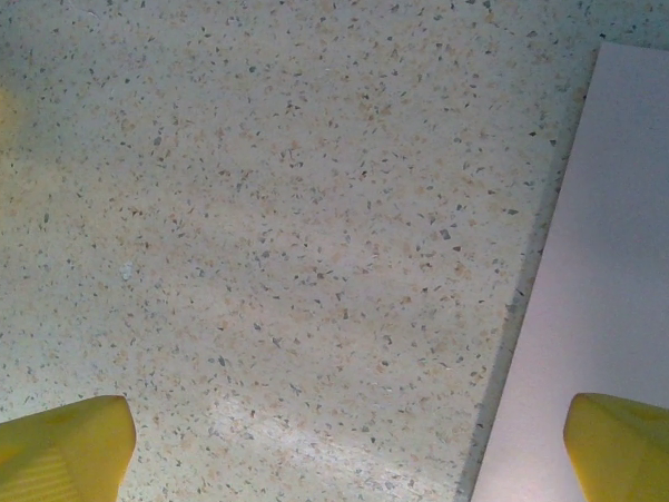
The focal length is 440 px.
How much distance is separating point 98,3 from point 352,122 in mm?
164

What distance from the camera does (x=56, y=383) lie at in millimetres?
248

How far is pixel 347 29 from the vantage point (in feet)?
0.65

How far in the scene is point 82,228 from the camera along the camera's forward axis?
24.3 cm

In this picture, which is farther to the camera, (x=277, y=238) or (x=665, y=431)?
(x=277, y=238)

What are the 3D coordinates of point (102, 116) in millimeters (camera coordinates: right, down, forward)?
(-126, -74, 239)

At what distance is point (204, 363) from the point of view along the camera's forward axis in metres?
0.22

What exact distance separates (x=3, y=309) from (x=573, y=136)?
0.32 m

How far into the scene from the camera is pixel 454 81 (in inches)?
7.22

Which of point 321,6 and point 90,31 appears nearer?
point 321,6

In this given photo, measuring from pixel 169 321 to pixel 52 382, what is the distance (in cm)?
8.9

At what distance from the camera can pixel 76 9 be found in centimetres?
24.4

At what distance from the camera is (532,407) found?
6.76 inches

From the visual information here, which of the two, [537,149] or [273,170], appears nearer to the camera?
[537,149]

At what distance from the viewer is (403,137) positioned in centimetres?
19.0

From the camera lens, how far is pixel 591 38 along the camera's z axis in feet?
0.55

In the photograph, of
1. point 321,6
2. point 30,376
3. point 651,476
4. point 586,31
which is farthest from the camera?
point 30,376

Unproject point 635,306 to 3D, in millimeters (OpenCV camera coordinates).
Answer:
(115, 21, 162)

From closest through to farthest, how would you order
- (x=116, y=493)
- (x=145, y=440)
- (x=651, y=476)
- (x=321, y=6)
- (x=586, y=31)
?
(x=651, y=476), (x=116, y=493), (x=586, y=31), (x=321, y=6), (x=145, y=440)

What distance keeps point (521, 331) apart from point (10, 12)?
0.33 m

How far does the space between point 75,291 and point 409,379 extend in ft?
0.62

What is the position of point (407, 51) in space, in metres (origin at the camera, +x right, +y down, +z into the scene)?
(0.032, -0.087, 0.189)

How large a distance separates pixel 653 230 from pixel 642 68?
0.202 feet
